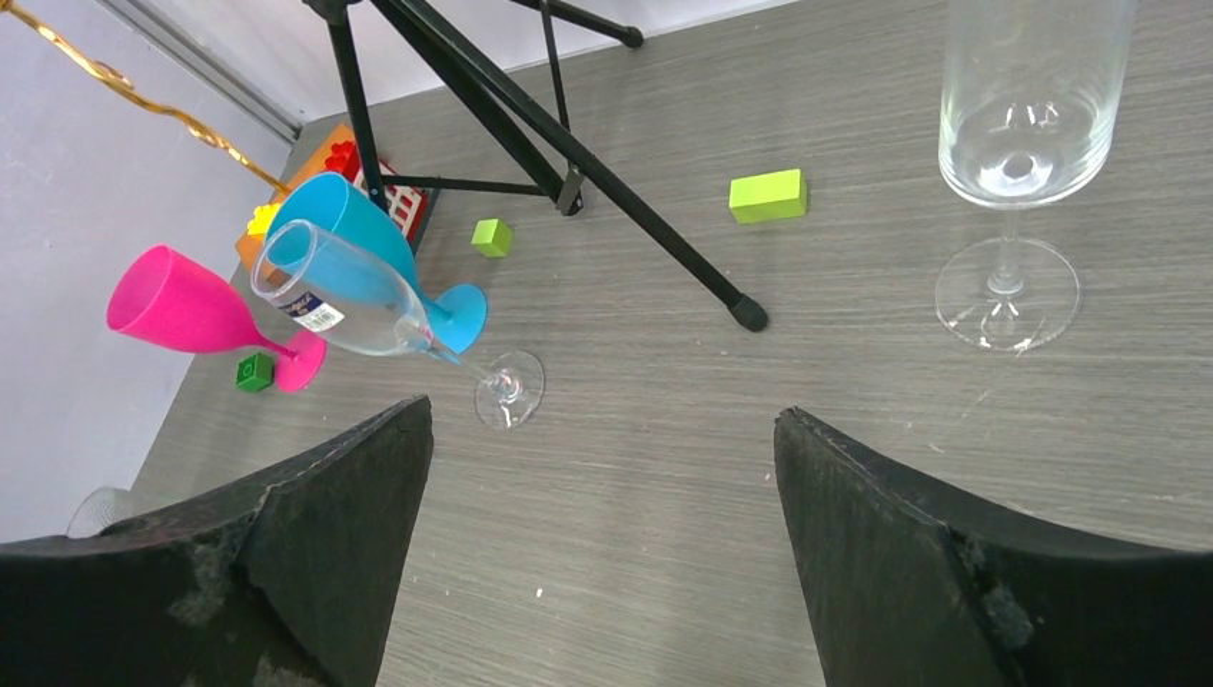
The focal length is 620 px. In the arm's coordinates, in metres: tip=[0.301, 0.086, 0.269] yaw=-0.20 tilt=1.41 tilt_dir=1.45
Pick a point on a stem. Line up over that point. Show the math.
Stem: at (1004, 282)
Going straight down, the gripper lands at: (812, 573)
Offset right in the image ~ 0.135 m
Offset up in the image ~ 0.142 m
Image right, in the arm's axes = (cos(yaw), sin(yaw)) = (cos(-0.20), sin(-0.20)) = (0.980, -0.199)
Image up, in the arm's axes = (-sin(yaw), cos(yaw)) = (0.199, 0.980)
Move = offset right * image right + offset up * image up = 0.135 * (0.980, -0.199) + 0.142 * (0.199, 0.980) = (0.161, 0.112) m
New position = tip + move = (0.301, 0.086) + (0.161, 0.112) = (0.462, 0.198) m
Distance to move = sqrt(0.161**2 + 0.112**2) = 0.196 m
Lined up before the move (within 0.02 m)? 0.196 >= 0.02, so no
